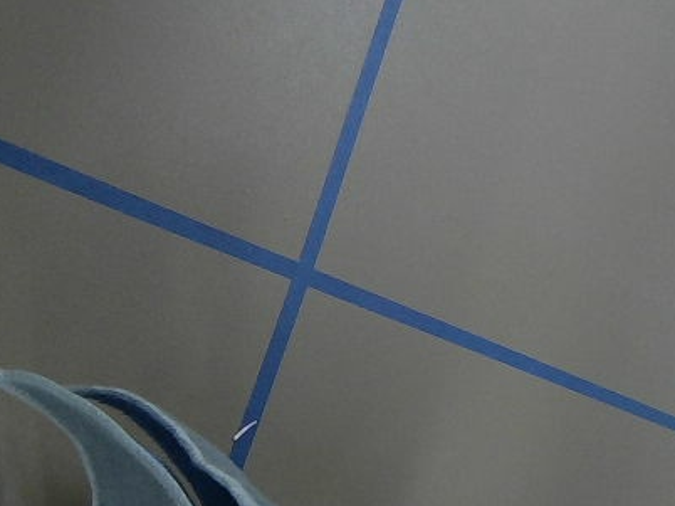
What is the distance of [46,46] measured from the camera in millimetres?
367

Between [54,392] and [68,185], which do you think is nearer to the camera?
[54,392]

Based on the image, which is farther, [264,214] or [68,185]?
[264,214]

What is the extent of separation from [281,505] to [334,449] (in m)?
0.04

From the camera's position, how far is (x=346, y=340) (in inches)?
17.42

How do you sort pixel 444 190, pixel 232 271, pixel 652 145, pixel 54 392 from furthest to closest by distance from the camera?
1. pixel 652 145
2. pixel 444 190
3. pixel 232 271
4. pixel 54 392

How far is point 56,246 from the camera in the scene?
37.0 centimetres

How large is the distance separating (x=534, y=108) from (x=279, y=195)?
7.49 inches

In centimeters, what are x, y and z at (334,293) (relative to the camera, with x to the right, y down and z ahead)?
(-0.1, 2.3, 43.9)

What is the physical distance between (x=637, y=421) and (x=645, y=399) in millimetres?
18

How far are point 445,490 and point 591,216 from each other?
0.693 ft

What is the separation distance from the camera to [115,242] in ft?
1.25

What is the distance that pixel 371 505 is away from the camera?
0.45 m

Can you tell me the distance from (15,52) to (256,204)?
130mm

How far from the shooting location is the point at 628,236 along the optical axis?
548 millimetres

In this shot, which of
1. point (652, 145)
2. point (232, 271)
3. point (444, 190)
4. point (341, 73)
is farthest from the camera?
point (652, 145)

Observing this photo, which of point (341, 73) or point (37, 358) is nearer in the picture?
point (37, 358)

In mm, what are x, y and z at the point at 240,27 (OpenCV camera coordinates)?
(-49, -115, 410)

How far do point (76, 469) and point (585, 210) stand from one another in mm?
356

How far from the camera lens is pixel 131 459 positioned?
271 millimetres

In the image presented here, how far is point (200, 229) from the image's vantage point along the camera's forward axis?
402 millimetres

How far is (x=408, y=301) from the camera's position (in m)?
0.46

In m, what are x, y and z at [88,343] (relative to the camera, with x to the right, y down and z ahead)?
(-0.118, 0.043, 0.377)
